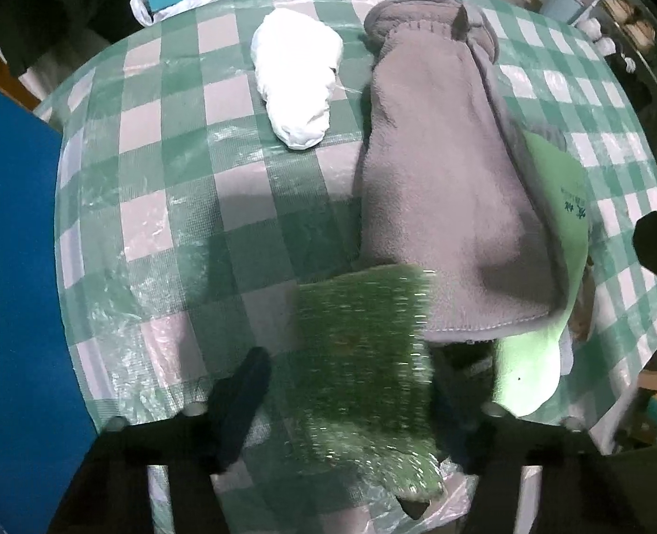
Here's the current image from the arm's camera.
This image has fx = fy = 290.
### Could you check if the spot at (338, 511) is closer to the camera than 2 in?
No.

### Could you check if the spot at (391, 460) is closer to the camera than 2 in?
No.

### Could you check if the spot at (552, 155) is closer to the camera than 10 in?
Yes.

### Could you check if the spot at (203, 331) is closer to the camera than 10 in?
Yes.

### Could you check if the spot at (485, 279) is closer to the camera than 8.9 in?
Yes.

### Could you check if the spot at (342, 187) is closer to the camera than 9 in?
Yes.

